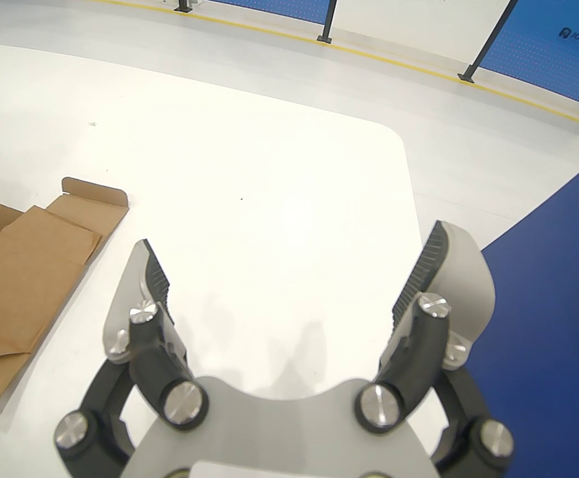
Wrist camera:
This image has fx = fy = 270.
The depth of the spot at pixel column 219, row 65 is 200.7 cm.
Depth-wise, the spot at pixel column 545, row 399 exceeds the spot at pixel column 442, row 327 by 18.7 cm.
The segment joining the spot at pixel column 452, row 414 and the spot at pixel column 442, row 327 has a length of 2.6 cm.
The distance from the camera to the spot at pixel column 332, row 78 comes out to 216.7 cm.
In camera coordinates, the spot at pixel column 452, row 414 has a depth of 7.6 cm.
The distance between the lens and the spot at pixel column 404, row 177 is 40.3 cm.
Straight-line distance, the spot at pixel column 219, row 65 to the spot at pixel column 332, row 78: 94.6 cm.
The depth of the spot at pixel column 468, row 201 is 157.9 cm.
